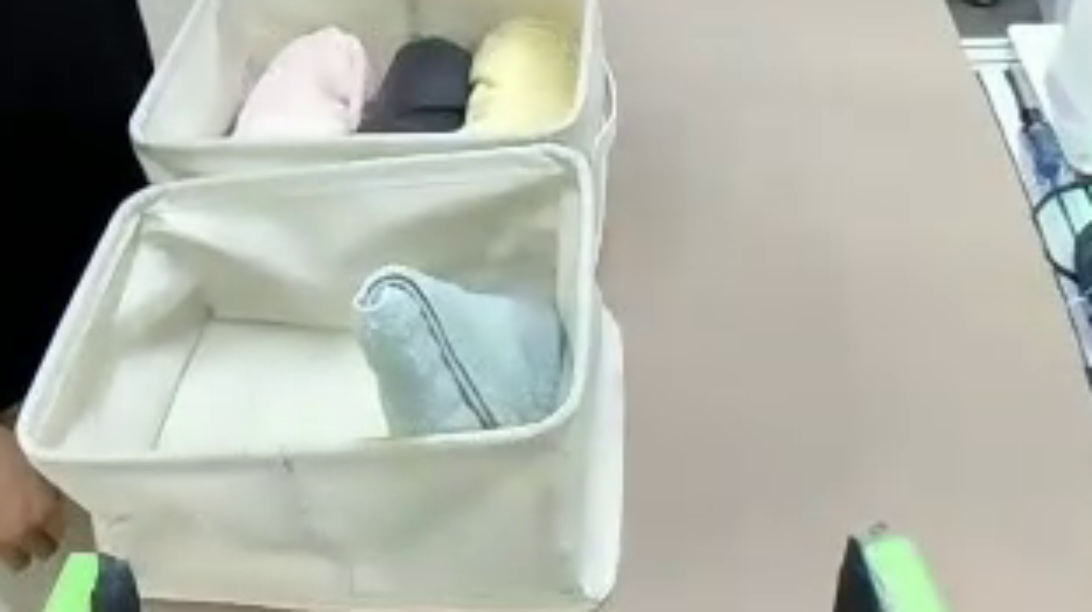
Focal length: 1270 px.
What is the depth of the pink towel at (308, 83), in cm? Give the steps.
Actual size ≈ 7.8 cm
Endpoints: (257, 83), (369, 83)
Apparent size = 369 − 257 = 112 px
Depth = focal length × actual size ÷ apparent size = 1270 × 7.8 ÷ 112 = 88.4 cm
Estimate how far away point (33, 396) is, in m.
0.627
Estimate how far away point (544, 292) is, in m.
0.765
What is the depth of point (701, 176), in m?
0.872
